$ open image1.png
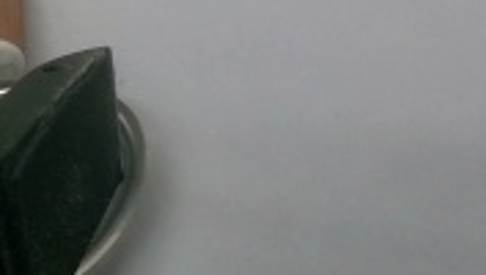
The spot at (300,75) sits 18 centimetres from the camera.
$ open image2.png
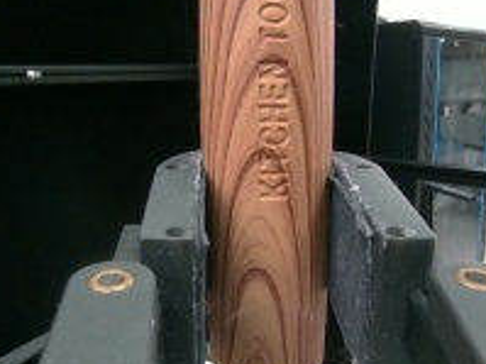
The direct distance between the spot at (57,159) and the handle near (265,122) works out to 112 centimetres.
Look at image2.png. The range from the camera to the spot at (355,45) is 131 centimetres.
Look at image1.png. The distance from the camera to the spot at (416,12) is 19 centimetres.
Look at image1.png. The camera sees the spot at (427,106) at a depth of 16 centimetres.
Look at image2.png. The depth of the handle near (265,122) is 9 centimetres.
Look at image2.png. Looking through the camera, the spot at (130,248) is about 9 centimetres away.
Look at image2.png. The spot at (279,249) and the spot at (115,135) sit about 117 centimetres from each other.
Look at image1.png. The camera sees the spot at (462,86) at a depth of 17 centimetres.
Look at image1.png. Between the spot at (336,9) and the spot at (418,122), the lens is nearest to the spot at (418,122).
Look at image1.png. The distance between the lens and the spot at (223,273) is 14 centimetres.
